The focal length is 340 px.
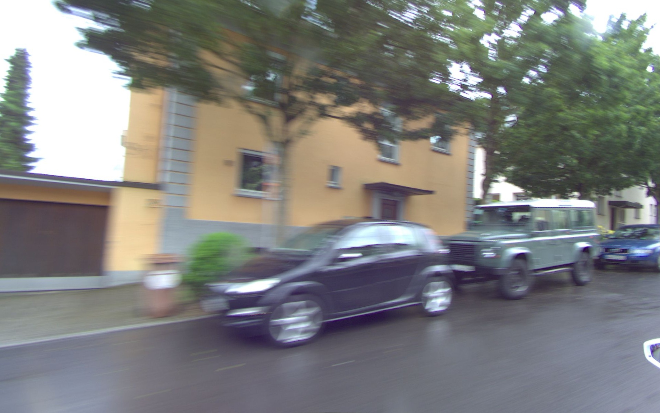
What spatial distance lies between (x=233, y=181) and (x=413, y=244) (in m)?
6.17

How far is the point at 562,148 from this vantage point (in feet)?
37.6

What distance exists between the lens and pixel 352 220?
12.1 meters

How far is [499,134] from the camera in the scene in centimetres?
1266

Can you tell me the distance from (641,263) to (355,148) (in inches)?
413

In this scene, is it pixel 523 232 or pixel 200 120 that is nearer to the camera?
pixel 523 232

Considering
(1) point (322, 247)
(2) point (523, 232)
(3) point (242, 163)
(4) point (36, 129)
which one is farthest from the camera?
(4) point (36, 129)

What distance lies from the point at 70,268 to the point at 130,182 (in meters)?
2.74

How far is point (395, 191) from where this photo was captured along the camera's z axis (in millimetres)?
12526

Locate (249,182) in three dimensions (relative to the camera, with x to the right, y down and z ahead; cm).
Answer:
(-310, -93, 1255)

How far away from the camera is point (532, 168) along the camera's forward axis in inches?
585

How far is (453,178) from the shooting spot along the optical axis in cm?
1520

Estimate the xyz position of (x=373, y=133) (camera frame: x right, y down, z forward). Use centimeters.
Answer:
(102, -181, 849)

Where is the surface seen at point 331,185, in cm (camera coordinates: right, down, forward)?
(-2, -77, 1168)

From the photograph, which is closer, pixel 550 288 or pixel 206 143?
pixel 550 288

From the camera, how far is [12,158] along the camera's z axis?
16679 millimetres

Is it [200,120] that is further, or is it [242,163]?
[242,163]

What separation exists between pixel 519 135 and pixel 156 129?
443 inches

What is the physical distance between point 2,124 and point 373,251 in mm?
21087

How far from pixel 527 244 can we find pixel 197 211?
26.5 ft

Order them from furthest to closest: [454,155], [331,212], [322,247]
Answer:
[454,155] > [331,212] > [322,247]

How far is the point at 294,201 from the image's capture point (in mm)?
10893

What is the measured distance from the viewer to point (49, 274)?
333 inches
